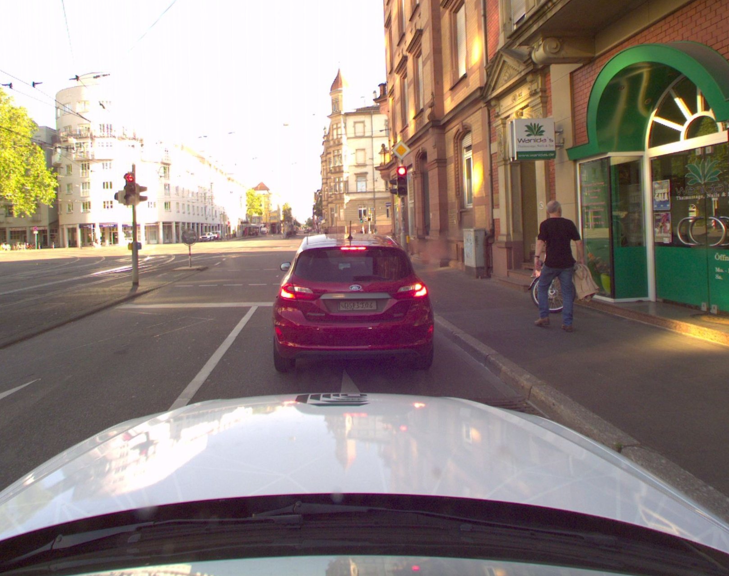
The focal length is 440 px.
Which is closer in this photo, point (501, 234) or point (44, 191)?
point (501, 234)

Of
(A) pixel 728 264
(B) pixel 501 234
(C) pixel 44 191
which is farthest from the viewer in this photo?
(C) pixel 44 191

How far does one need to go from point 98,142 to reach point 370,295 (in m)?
67.5

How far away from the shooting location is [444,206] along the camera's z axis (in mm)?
14645

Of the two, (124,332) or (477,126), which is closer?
(124,332)

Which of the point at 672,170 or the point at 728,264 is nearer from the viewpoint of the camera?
the point at 728,264

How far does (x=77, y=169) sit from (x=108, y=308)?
6314 cm

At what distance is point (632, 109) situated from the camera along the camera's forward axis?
6.55 meters

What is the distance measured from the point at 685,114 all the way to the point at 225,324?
7282mm

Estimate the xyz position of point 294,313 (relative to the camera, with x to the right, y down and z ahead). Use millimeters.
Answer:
(-716, 237, 4374)

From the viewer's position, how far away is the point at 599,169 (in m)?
7.52

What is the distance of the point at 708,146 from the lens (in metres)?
5.85

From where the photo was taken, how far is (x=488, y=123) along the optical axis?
430 inches

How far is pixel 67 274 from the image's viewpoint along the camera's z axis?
15.6m

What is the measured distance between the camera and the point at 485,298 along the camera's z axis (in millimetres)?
8655

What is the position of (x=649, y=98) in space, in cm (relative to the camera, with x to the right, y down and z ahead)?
(411, -274, 646)

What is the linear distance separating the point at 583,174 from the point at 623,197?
5.90ft

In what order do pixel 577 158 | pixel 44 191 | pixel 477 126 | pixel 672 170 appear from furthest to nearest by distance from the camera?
pixel 44 191 > pixel 477 126 > pixel 672 170 > pixel 577 158

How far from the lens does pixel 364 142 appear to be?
2389 inches

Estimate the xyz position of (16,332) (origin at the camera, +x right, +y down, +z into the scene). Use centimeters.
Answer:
(-504, 65, 602)

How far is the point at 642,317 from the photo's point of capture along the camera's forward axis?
6.44 metres

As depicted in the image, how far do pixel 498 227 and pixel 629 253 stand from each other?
4151mm

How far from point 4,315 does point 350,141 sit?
57522 mm
